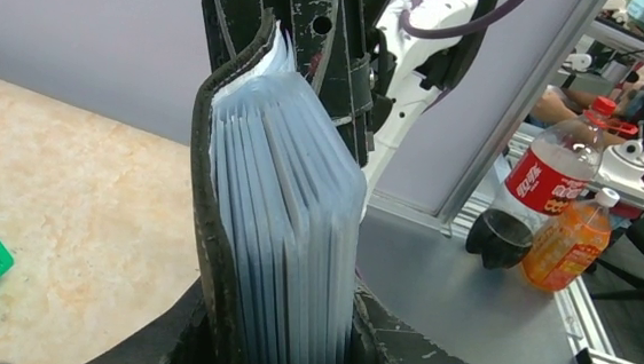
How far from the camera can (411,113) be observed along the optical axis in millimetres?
587

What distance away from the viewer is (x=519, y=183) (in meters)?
0.834

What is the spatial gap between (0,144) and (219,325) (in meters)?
0.809

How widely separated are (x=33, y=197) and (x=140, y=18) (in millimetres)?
368

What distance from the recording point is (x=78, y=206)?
688 mm

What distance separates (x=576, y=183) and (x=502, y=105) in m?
0.175

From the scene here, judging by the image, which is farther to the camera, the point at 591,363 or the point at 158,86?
the point at 158,86

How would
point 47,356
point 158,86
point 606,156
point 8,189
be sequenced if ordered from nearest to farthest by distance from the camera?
point 47,356, point 8,189, point 158,86, point 606,156

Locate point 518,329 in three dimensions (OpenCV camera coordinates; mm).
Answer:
(318, 241, 818)

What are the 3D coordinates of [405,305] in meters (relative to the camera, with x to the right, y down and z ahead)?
(0.127, 0.192, 0.769)

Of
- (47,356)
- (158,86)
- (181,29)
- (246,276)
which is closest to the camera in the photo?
(246,276)

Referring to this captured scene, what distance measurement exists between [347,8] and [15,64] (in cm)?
93.4

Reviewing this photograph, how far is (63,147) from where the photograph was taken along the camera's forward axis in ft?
2.555

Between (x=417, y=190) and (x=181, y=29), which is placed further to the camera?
(x=417, y=190)

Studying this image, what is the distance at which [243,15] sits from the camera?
20.3 centimetres

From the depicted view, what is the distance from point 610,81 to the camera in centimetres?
100.7

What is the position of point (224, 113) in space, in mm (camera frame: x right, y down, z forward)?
(-19, -13, 97)

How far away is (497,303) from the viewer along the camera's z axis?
0.850 metres

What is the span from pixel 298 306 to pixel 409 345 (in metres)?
0.023

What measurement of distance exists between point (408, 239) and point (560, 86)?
40.5 cm

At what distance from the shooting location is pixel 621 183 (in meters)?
1.358

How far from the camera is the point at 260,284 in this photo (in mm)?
78

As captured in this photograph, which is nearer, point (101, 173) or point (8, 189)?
point (8, 189)
